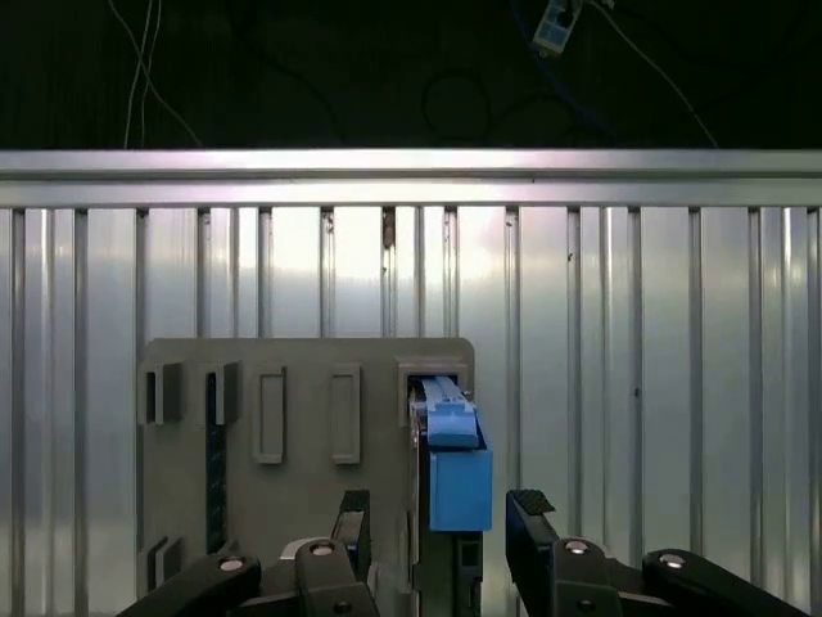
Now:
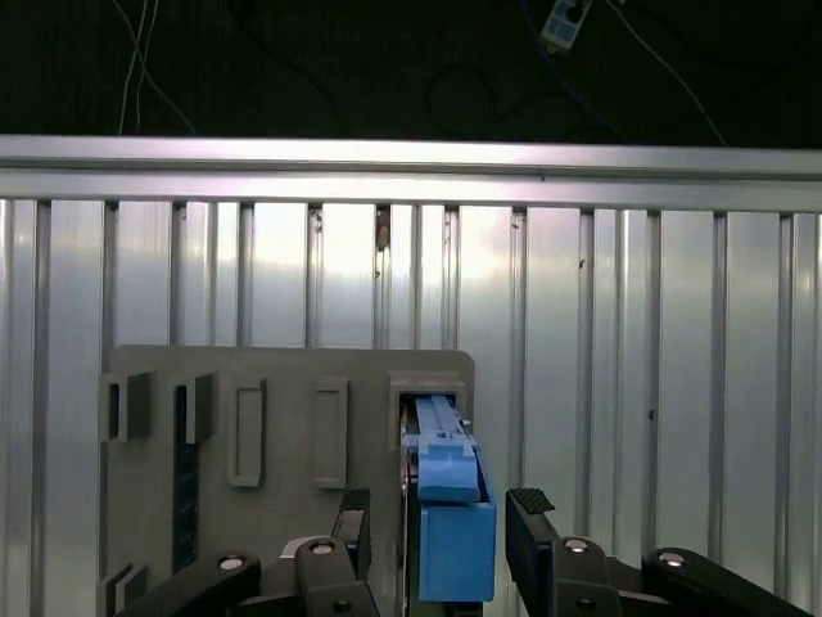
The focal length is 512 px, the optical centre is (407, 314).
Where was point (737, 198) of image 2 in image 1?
[710, 195]
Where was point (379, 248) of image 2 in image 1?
[385, 247]
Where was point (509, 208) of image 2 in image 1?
[502, 208]
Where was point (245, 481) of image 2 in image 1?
[269, 458]
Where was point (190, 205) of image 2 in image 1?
[214, 210]
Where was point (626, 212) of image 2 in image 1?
[608, 209]
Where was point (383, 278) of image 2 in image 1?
[389, 273]
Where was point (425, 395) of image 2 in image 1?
[430, 375]
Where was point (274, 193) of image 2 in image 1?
[289, 198]
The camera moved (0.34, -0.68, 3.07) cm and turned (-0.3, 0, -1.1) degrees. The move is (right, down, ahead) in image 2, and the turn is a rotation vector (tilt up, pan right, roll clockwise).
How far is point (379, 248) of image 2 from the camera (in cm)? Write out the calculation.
Match in image 1: (385, 247)
Lens distortion: small
Without the rotation = (385, 247) rotated by (0.3, 0, 1.1) degrees = (386, 244)
Parallax in x = 386 - 379 = 7 px, too small to triangulate
Depth ≈ 30.4 cm
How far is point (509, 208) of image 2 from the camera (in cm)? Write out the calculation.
Match in image 1: (502, 208)
Lens distortion: small
Without the rotation = (502, 208) rotated by (0.3, 0, 1.1) degrees = (504, 207)
Parallax in x = 504 - 509 = -5 px, too small to triangulate
Depth ≈ 29.9 cm
